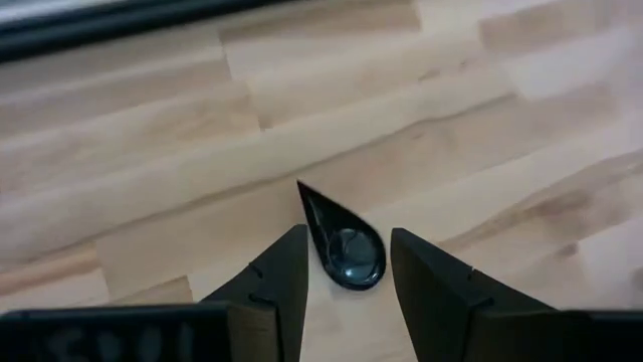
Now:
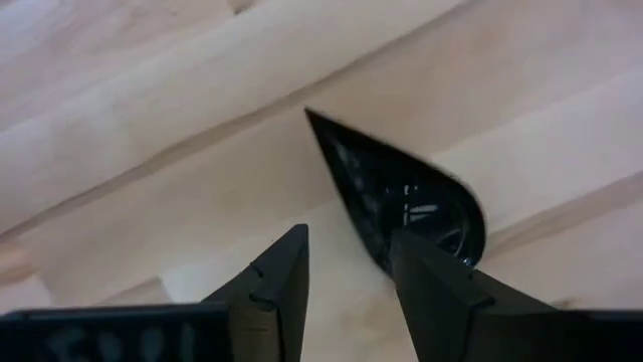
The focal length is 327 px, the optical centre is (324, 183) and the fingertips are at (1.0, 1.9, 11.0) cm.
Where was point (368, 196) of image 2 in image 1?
[325, 233]
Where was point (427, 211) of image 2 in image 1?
[355, 244]
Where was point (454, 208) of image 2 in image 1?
[369, 245]
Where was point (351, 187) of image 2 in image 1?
[317, 226]
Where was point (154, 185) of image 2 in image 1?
[194, 216]
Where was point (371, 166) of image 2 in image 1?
[328, 215]
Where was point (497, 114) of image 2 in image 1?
[396, 195]
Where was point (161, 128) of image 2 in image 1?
[206, 182]
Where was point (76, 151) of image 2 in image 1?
[149, 190]
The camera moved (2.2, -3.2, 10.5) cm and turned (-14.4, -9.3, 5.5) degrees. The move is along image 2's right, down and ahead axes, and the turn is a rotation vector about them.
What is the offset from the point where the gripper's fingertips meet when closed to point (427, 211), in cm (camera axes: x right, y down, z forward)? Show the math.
Match in image 1: (355, 244)
Lens distortion: small
With the camera's turn undone = (355, 244) rotated by (14.4, 9.3, -5.5) degrees = (411, 156)
Parallax in y = 156 − 211 = -55 px
Pixels from centre = 156 − 183 = -27 px
Depth = (focal length × move down − pixels from centre × move ahead) ÷ parallax = (327 × (-3.2) − (-27) × 10.5) ÷ (-55) = (-1046.4 − (-283.5)) ÷ (-55) = -762.9 ÷ (-55) = 13.9 cm
Right of the camera = (x − centre x) × depth ÷ focal length = (427 − 324) × 13.9 ÷ 327 = 4.4 cm
Down from the camera = (y − centre y) × depth ÷ focal length = (211 − 183) × 13.9 ÷ 327 = 1.2 cm
Offset = (right, down, depth) − fingertips = (4.4, 1.2, 13.9) − (1.0, 1.9, 11.0) = (3.4, -0.7, 2.9) cm
Between the fingers? no
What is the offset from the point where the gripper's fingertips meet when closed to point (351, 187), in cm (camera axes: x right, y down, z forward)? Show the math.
Match in image 1: (317, 226)
Lens distortion: small
With the camera's turn undone = (317, 226) rotated by (14.4, 9.3, -5.5) degrees = (371, 141)
Parallax in y = 141 − 187 = -46 px
Pixels from centre = 141 − 183 = -42 px
Depth = (focal length × move down − pixels from centre × move ahead) ÷ parallax = (327 × (-3.2) − (-42) × 10.5) ÷ (-46) = (-1046.4 − (-441)) ÷ (-46) = -605.4 ÷ (-46) = 13.2 cm
Right of the camera = (x − centre x) × depth ÷ focal length = (351 − 324) × 13.2 ÷ 327 = 1.1 cm
Down from the camera = (y − centre y) × depth ÷ focal length = (187 − 183) × 13.2 ÷ 327 = 0.2 cm
Offset = (right, down, depth) − fingertips = (1.1, 0.2, 13.2) − (1.0, 1.9, 11.0) = (0.1, -1.7, 2.2) cm
Between the fingers? no
